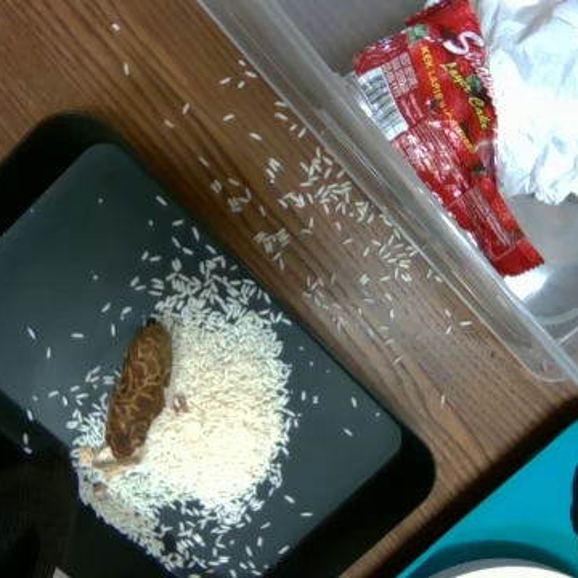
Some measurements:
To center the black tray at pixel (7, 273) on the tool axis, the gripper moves 17.5 cm to the left and 4.4 cm down.
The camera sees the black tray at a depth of 28.3 cm.
